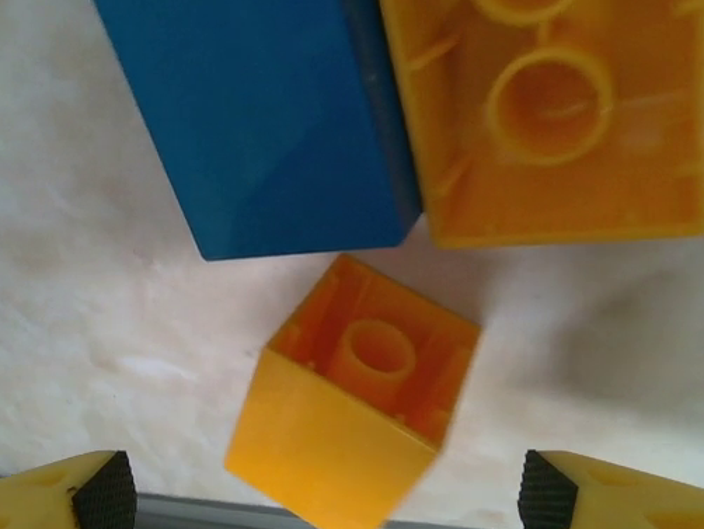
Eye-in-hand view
<question>Shove the larger orange brick near [565, 83] toward the small orange brick near [354, 403]: does it go left or right in this picture? Answer in JSON.</question>
<answer>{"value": "left"}</answer>
<question>A tight bounding box around the small orange brick near [354, 403] must grow to also include the larger orange brick near [565, 83]. Which side edge has to be pushed outward, the right or left one? Answer in JSON.</question>
<answer>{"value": "right"}</answer>
<question>Scanning upward from the bottom edge of the image, which of the small orange brick near [354, 403] or the larger orange brick near [565, 83] do you hit first? Answer in JSON.</question>
<answer>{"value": "the small orange brick"}</answer>
